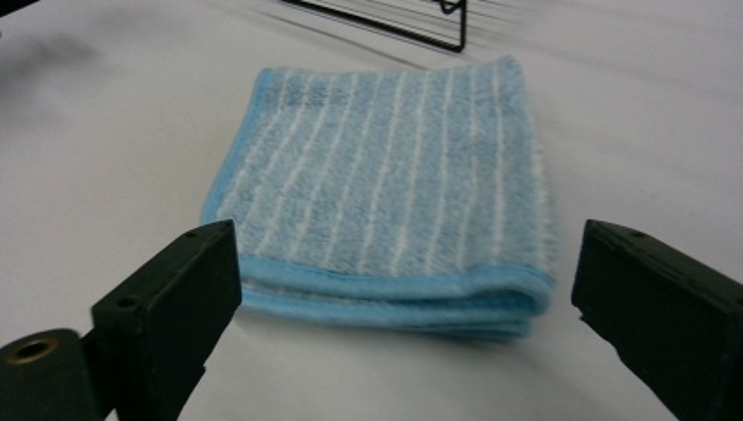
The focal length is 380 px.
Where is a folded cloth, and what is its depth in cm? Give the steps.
Position in the image: (386, 185)
Endpoints: (201, 212), (548, 196)
Size in the image = sqrt((548 - 201)^2 + (212 - 196)^2) = 347 px
Actual size ≈ 14.8 cm
Depth = focal length * actual size / size in the image = 380 * 14.8 / 347 = 16.2 cm
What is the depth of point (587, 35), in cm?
24.5
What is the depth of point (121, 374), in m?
0.061
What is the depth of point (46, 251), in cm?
20.5
